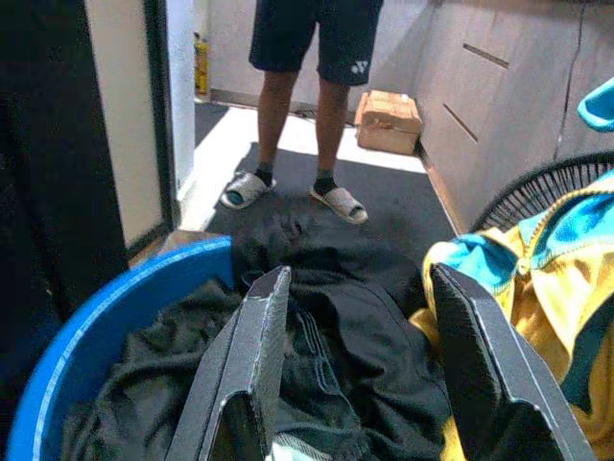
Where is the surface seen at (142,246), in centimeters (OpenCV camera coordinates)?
(-47.1, 4.0, 110.4)

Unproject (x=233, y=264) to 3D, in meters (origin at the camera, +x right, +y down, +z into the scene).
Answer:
(-0.071, 0.030, 0.365)

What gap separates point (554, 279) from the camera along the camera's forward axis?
0.783 ft

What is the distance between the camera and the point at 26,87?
233 mm

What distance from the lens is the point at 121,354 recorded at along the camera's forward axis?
290 mm

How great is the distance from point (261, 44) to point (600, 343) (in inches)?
46.10

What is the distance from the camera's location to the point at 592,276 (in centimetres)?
22.2

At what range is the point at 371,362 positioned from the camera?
270 millimetres

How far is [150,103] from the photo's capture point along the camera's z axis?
3.228 ft

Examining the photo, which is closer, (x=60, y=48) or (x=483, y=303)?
(x=483, y=303)

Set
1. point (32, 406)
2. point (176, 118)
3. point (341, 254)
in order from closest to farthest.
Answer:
point (32, 406)
point (341, 254)
point (176, 118)

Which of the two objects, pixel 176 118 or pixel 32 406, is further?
pixel 176 118

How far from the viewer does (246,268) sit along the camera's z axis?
0.36 m

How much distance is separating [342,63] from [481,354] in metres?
1.24

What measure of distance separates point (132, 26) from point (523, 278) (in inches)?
36.89

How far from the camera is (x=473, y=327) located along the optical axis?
0.08m

